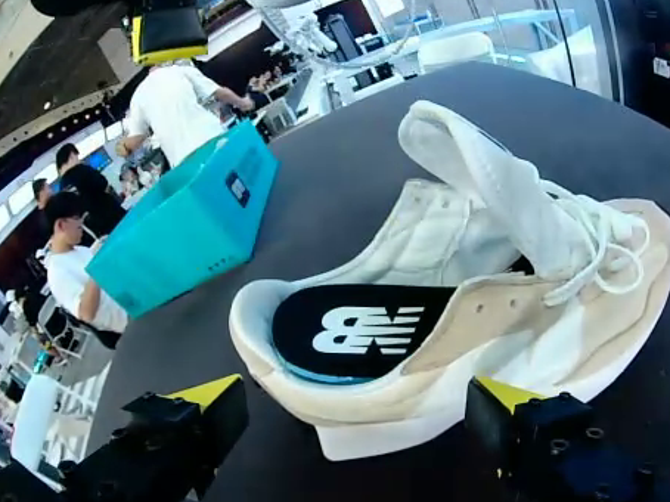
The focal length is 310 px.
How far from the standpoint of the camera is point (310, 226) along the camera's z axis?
41.9 cm

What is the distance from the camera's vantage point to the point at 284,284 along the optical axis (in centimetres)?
16.5

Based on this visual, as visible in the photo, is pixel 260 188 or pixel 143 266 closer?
pixel 143 266

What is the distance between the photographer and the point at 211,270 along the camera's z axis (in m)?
0.439

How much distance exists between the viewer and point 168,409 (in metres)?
0.065

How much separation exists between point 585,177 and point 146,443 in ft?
1.256

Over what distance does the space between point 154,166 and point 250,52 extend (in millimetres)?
4193

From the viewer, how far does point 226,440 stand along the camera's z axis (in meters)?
0.082

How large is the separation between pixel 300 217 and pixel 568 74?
1.962 metres

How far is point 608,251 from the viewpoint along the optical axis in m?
0.101

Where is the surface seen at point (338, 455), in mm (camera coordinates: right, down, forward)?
(0, 129, 167)

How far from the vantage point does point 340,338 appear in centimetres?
14.2

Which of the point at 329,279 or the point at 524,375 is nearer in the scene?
the point at 524,375

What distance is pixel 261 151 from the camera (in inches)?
25.31

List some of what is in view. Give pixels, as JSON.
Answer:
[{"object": "tongue", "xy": [493, 191]}]

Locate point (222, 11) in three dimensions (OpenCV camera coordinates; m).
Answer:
(-2.540, -5.164, 4.930)

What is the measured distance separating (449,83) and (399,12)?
229.61 inches

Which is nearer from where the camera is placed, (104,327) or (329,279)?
(329,279)
